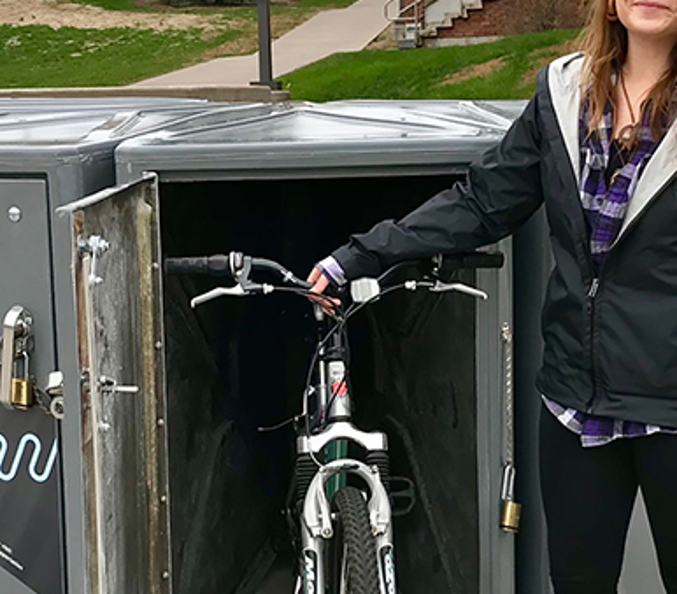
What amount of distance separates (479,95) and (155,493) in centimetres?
1392

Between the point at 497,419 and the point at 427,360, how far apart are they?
0.55 meters

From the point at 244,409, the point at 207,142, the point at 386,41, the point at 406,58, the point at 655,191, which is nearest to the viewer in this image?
the point at 655,191

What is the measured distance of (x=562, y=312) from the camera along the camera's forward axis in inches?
122

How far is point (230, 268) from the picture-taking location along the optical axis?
132 inches

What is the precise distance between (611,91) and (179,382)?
151cm

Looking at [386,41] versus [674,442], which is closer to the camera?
[674,442]

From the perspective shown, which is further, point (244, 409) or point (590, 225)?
point (244, 409)

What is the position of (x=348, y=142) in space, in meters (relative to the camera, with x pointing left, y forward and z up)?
(-0.02, 3.52, 0.35)

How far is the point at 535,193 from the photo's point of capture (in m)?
3.28

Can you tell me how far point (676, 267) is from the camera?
2.96m

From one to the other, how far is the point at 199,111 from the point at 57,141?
1674mm

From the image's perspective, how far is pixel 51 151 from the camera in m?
3.45

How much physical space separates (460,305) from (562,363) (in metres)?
0.74

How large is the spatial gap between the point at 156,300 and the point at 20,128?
958 millimetres

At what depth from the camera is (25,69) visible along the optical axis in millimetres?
30553

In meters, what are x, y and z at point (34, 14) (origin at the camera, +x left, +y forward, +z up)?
(7.55, 37.87, 7.00)

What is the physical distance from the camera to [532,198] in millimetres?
3281

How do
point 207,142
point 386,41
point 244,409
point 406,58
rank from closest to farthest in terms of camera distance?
1. point 207,142
2. point 244,409
3. point 406,58
4. point 386,41

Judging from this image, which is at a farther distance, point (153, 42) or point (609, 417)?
point (153, 42)

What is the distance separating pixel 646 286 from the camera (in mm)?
2984

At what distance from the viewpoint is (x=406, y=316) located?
437 centimetres

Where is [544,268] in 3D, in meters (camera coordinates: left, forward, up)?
(-0.49, 3.69, 0.07)
